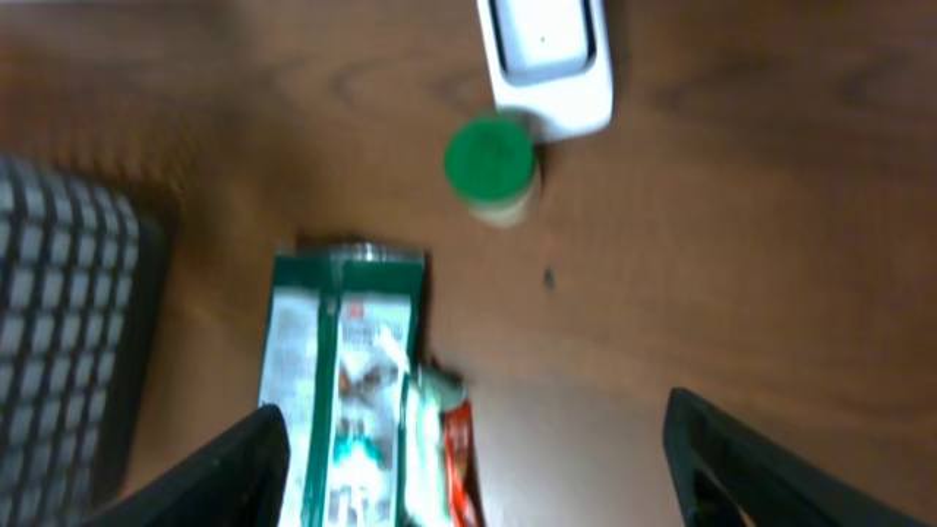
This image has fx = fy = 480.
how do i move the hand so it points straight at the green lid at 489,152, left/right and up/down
0.016 m right and 0.001 m up should do it.

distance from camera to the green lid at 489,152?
Somewhere near 0.336 m.

